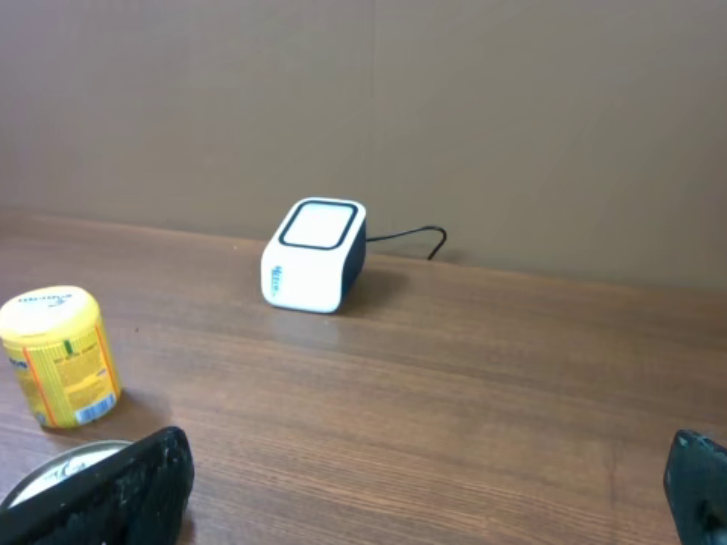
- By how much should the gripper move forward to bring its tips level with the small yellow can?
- 20.9 cm
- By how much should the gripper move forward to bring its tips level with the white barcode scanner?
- 39.5 cm
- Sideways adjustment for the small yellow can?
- left 25.7 cm
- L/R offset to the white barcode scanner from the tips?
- left 12.0 cm
